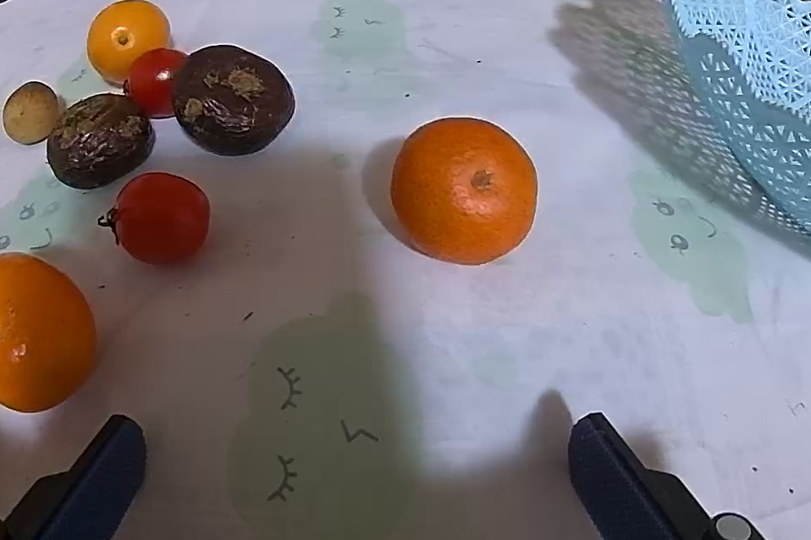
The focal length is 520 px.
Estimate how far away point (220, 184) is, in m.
0.165
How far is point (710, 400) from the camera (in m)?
0.116
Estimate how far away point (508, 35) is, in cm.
22.3
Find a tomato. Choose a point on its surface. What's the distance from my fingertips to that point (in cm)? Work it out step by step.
Where the fingertips would meet: at (356, 419), depth ≈ 12.9 cm
Tomato: at (162, 217), depth ≈ 13.1 cm
Ahead = object depth − fingertip depth = 13.1 − 12.9 = 0.2 cm
Right of the fingertips ≈ -5.1 cm
Down from the fingertips ≈ -5.2 cm
Distance = √(ahead² + right² + down²) = √(0.2² + (-5.1)² + (-5.2)²) = 7.3 cm
